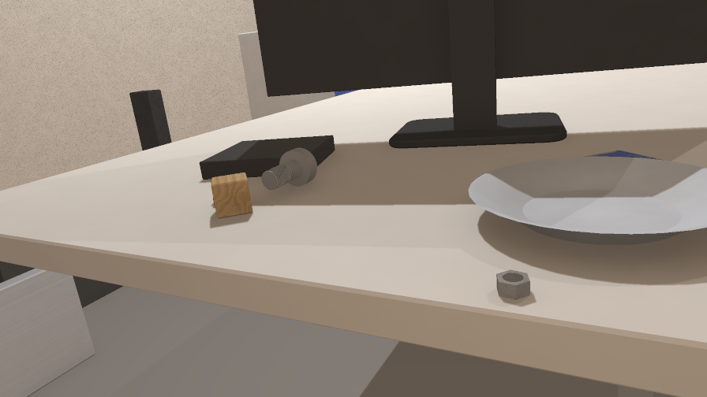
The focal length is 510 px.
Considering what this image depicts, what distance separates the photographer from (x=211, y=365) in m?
1.714

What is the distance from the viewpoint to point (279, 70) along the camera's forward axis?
2.459ft

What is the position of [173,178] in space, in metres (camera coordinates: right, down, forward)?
(-0.222, -0.025, 0.623)

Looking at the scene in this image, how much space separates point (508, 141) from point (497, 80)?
80.0cm

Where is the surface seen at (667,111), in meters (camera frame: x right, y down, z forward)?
(0.438, -0.121, 0.705)

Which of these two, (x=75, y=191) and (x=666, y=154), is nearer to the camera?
(x=666, y=154)

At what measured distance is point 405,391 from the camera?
1.487m

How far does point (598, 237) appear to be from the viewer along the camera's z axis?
0.301 m

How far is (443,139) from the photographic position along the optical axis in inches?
24.89

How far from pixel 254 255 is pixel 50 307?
5.490 ft

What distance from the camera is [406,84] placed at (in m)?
0.703

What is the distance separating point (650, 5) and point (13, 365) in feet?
6.250

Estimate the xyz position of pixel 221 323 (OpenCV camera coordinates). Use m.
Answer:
(-0.516, 0.488, 1.976)

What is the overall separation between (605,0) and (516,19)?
10.2 cm

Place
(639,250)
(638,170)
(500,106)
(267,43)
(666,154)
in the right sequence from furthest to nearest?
(500,106) > (267,43) > (666,154) > (638,170) > (639,250)

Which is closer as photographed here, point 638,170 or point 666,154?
point 638,170

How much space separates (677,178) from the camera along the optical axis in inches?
14.93

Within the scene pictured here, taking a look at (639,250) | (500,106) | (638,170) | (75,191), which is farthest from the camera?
(500,106)

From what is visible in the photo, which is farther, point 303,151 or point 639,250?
point 303,151

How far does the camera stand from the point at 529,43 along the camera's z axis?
64.3 cm

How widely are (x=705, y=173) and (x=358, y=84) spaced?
0.457 m

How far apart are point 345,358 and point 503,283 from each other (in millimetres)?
1494

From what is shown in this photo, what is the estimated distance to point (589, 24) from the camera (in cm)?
61.8
